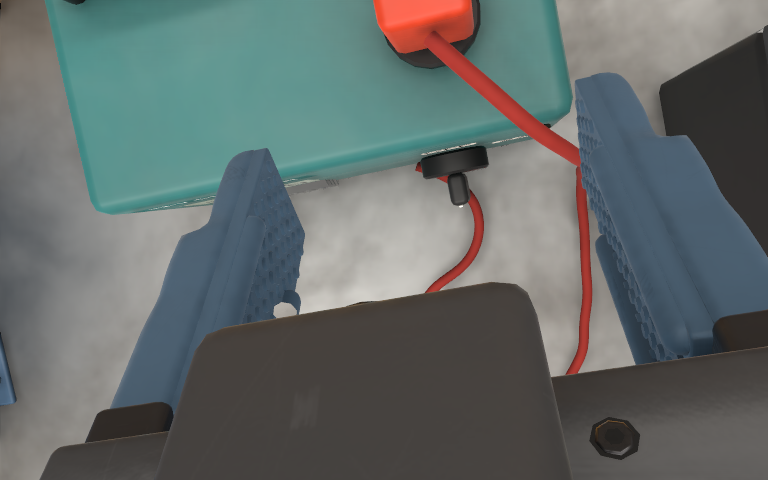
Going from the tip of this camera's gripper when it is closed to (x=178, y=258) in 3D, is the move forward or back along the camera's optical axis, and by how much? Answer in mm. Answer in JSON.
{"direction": "back", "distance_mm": 30}

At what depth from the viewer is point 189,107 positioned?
0.929ft

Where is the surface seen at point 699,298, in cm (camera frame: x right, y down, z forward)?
(4.3, 0.8, 8.9)

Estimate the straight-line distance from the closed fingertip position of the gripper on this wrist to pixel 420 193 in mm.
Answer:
254

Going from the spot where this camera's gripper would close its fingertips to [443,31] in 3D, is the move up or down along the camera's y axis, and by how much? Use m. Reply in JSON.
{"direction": "up", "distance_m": 0.056}

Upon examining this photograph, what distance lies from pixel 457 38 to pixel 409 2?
39 mm

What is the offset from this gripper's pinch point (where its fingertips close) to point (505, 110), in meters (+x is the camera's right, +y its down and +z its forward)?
(0.031, -0.026, 0.064)

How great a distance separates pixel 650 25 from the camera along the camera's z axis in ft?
1.245

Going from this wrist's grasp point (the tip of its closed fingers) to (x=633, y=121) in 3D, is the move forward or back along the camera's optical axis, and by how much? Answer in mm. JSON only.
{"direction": "back", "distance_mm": 33}

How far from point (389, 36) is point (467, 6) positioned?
0.096ft

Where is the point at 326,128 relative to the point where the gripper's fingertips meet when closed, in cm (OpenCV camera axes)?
(-3.5, -2.9, 11.7)

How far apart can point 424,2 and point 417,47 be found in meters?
0.036

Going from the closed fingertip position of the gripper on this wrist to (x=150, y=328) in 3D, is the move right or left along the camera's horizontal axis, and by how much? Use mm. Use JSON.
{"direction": "left", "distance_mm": 51}

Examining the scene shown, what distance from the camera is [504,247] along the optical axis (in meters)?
0.405

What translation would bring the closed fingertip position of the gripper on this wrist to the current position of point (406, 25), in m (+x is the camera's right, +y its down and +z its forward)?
(-0.003, -0.053, 0.060)

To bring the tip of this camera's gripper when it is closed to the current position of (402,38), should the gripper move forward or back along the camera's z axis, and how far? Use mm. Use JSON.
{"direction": "forward", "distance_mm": 73}

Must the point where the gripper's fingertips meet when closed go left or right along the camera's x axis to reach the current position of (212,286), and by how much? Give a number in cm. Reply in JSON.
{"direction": "left", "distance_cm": 4.2}

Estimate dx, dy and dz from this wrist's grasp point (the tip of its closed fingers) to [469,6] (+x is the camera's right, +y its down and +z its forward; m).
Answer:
(0.018, -0.059, 0.057)

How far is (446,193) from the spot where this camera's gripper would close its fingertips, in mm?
253

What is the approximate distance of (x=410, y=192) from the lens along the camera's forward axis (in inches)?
16.21
